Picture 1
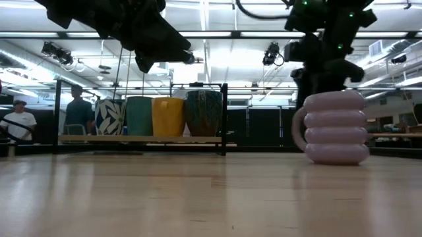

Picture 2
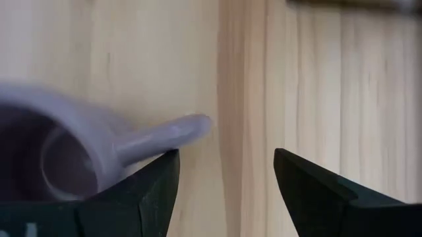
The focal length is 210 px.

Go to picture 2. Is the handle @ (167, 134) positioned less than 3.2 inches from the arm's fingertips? Yes
